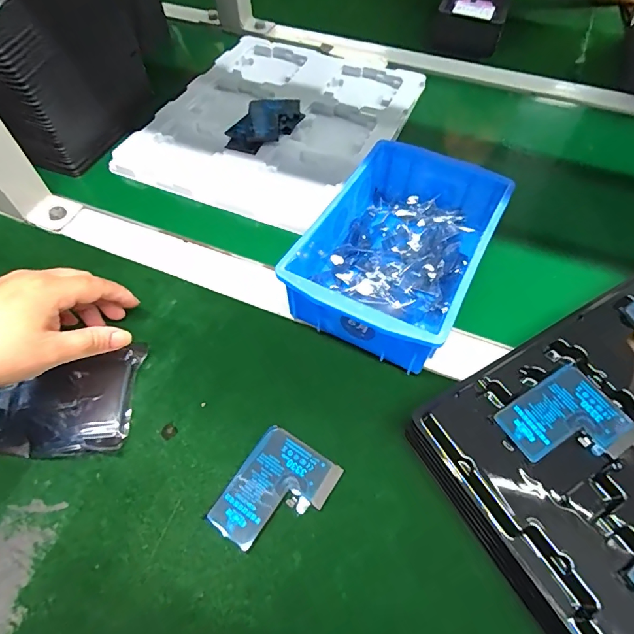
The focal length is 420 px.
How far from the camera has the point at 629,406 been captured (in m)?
0.272

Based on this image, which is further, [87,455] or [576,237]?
[576,237]

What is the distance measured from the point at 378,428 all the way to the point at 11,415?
269mm

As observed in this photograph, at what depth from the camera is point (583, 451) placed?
261 mm

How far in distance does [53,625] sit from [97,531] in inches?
1.98

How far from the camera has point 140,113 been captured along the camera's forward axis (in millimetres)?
554

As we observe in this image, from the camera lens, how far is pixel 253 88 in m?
0.551

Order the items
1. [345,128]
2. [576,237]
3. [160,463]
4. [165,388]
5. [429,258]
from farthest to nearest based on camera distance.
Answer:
[345,128] → [576,237] → [429,258] → [165,388] → [160,463]

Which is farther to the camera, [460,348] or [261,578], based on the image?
[460,348]

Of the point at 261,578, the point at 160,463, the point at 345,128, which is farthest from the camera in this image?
the point at 345,128

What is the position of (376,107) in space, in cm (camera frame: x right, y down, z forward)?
(7.5, -26.6, 52.8)

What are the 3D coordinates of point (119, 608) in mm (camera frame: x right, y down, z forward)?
(-118, 175, 249)

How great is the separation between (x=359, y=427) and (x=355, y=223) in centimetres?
20.1

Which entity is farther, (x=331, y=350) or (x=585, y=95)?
(x=585, y=95)

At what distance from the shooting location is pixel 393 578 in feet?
0.841

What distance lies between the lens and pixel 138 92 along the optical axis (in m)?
0.517

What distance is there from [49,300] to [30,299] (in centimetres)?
1.0

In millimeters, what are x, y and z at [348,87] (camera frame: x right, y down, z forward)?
(42, -310, 561)

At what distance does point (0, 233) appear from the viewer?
42.0cm

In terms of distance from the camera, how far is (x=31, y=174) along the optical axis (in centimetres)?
42.6

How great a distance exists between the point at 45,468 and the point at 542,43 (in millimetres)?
803

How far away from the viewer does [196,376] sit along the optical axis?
33.1cm

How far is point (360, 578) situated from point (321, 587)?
0.025 meters
